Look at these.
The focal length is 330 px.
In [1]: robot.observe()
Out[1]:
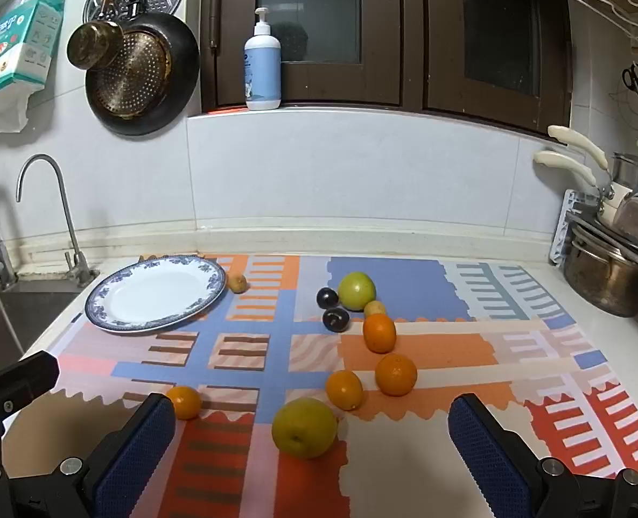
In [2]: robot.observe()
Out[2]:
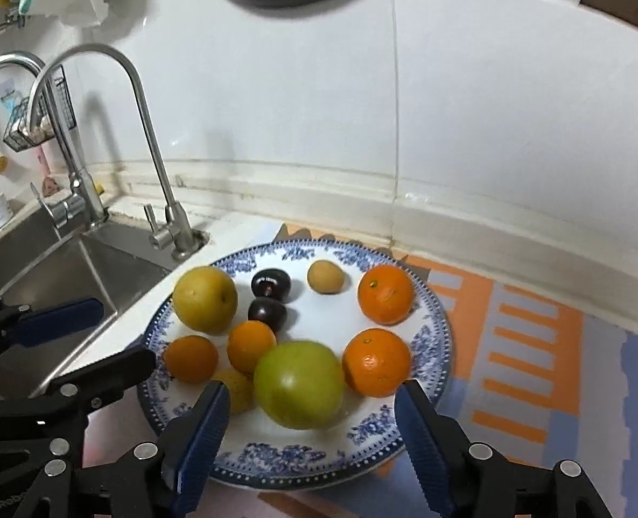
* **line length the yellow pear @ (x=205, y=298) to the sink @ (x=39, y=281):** 14.9 inches
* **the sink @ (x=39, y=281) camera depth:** 14.5 inches
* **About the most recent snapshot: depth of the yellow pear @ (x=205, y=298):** 8.4 inches
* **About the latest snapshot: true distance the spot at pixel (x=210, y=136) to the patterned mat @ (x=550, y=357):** 16.7 inches
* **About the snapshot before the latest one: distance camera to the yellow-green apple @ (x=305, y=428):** 8.3 inches
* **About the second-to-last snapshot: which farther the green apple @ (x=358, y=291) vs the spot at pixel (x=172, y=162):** the spot at pixel (x=172, y=162)
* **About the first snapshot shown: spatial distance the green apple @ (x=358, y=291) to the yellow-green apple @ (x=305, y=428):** 8.4 inches
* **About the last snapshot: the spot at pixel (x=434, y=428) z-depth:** 3.2 inches
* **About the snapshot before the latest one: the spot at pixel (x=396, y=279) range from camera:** 19.7 inches
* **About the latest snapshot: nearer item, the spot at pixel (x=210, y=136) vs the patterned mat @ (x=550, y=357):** the patterned mat @ (x=550, y=357)
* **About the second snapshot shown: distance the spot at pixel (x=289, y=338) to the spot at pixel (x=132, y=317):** 6.0 inches
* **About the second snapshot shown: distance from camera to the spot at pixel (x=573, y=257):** 8.9 inches
